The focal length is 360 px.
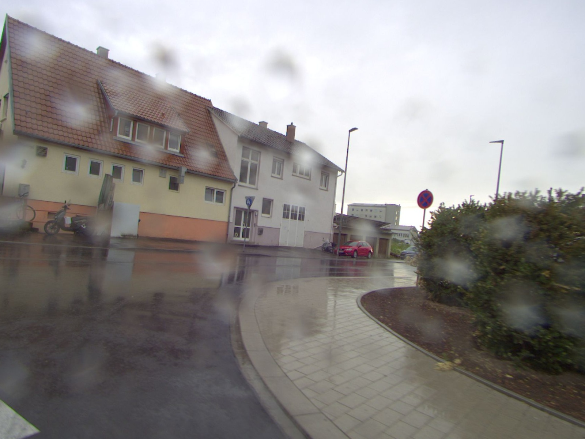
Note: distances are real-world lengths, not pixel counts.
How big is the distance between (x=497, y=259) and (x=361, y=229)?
31601 millimetres

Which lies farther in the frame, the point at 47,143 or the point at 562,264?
the point at 47,143

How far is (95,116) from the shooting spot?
17761 mm

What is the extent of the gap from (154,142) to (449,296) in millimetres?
16862

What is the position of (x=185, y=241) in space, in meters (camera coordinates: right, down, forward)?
(-6.01, 1.21, 19.99)

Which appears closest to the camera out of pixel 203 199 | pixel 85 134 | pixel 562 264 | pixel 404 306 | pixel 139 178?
pixel 562 264

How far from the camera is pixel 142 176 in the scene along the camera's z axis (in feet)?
61.9

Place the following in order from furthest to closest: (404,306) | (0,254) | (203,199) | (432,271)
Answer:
(203,199), (0,254), (432,271), (404,306)

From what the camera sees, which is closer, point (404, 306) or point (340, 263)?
point (404, 306)

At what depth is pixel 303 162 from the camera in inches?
1128

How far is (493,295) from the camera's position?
16.4ft

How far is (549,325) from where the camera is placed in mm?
4514

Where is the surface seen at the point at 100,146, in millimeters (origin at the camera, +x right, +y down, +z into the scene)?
(-9088, -3330, 16718)

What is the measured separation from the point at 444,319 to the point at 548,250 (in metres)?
3.17

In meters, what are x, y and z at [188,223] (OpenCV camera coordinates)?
(-6.14, 0.22, 20.91)

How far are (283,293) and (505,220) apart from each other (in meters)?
4.94

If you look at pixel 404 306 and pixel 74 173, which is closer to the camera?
pixel 404 306

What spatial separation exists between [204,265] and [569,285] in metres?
19.6

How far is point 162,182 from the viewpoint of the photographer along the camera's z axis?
1949 cm

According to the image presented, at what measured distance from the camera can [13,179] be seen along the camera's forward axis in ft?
47.3

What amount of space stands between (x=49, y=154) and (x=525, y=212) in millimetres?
17426

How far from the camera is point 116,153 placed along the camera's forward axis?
17.1 m

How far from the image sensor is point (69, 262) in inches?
634
